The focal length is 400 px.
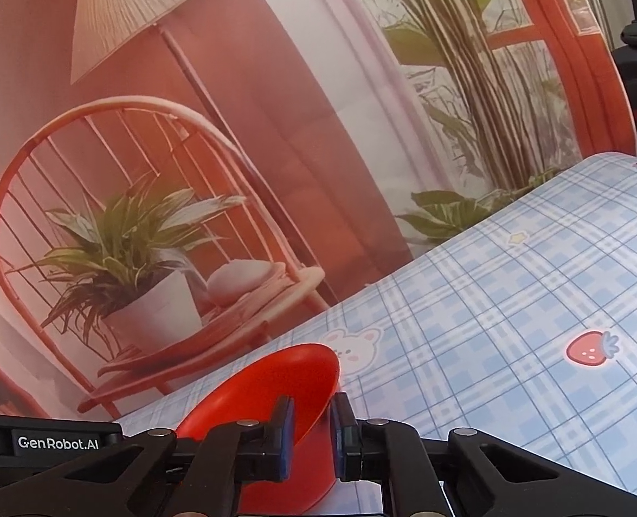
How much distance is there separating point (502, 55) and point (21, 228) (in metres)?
0.633

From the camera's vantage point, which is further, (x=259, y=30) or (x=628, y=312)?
(x=259, y=30)

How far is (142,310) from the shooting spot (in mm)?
496

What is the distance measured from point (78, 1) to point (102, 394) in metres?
0.572

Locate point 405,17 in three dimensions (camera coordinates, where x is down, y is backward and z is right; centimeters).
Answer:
(-27.3, -38.8, 9.6)

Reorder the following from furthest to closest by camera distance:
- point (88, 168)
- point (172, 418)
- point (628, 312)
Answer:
point (88, 168) > point (172, 418) > point (628, 312)

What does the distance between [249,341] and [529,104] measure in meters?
0.480

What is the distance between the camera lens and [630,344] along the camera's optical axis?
0.161 meters

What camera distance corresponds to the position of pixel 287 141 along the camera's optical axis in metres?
0.441

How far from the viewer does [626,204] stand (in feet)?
0.793

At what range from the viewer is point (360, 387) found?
0.823 ft

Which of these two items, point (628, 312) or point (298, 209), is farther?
point (298, 209)

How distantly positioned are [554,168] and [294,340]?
0.408 meters

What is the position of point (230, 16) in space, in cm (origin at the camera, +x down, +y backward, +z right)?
(-26.0, -36.7, -9.0)

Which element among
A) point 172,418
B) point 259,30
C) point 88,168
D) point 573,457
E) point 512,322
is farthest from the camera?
point 88,168

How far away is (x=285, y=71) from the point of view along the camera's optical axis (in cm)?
40.4

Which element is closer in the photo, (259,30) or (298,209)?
(259,30)

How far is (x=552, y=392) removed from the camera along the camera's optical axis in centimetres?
17.1

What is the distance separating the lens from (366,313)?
1.045 feet

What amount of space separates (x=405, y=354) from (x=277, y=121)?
11.60 inches

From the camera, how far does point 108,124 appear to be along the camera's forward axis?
0.396 m

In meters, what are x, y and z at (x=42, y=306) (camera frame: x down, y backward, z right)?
(0.057, -0.478, -0.394)

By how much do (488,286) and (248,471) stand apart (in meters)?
0.227
